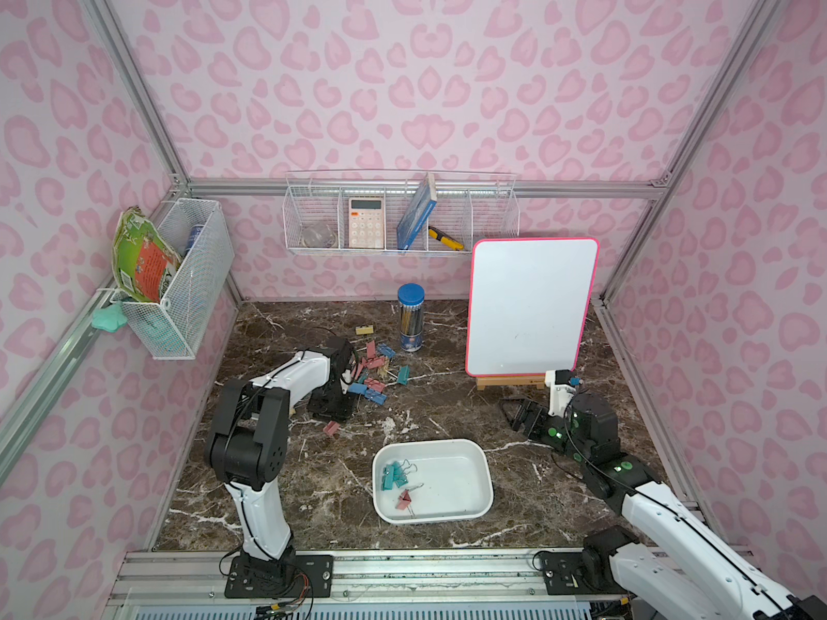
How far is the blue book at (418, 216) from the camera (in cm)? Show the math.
Endpoints: (398, 252), (437, 179)
True size ≈ 19.7 cm
Size in pixels = √((437 − 398)² + (252 − 179)²) = 83 px
Focal length ≈ 390 px
Distance from the camera = focal length × true size ÷ size in pixels = 390 × 19.7 ÷ 83 = 92.6 cm
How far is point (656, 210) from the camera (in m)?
1.001
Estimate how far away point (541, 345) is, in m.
0.951
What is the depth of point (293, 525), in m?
0.813
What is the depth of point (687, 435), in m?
0.945
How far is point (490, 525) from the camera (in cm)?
81.0
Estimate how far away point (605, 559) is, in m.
0.640
